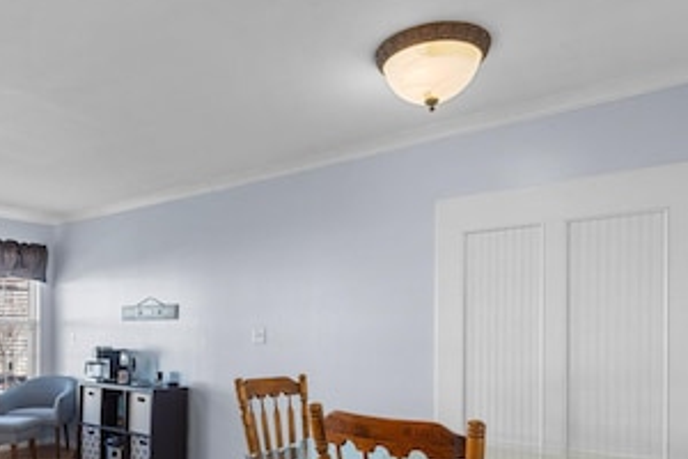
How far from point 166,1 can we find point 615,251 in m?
2.15

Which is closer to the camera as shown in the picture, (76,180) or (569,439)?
(569,439)

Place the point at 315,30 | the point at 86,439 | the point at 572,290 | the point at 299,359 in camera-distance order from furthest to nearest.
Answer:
the point at 86,439
the point at 299,359
the point at 572,290
the point at 315,30

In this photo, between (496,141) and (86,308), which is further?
(86,308)

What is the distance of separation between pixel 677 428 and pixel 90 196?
445 cm

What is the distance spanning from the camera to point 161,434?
169 inches

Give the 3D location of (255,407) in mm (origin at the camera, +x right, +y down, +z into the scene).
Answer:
(-616, 1231, 3924)

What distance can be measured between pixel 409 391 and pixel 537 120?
1.55 metres

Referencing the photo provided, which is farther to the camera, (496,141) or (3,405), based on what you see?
(3,405)

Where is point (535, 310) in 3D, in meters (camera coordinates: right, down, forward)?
(0.90, 0.42, 3.01)

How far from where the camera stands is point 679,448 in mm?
2599

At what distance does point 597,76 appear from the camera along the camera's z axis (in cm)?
297

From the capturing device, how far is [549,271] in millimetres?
2994

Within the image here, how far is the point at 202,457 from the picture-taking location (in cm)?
439

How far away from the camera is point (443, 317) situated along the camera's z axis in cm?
327

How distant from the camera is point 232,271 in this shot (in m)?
4.39

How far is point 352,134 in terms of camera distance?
145 inches

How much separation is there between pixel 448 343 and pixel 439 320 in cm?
14

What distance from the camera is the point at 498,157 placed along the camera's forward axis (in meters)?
3.30

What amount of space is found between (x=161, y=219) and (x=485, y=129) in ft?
9.11

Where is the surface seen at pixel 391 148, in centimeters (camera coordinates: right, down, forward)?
(25, -44, 371)

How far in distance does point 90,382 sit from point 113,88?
117 inches

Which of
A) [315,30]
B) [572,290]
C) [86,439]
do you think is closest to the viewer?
[315,30]
